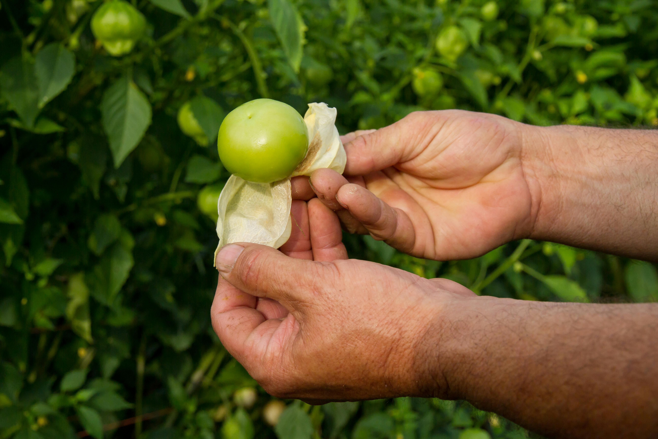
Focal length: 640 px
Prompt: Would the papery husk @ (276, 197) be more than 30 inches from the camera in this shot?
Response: nope

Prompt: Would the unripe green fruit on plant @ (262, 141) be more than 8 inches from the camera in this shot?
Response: yep

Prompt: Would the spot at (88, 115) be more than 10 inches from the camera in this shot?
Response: yep

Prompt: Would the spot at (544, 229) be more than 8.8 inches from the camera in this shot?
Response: yep

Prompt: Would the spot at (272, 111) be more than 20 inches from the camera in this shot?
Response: nope

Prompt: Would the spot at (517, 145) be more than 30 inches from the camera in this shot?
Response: nope

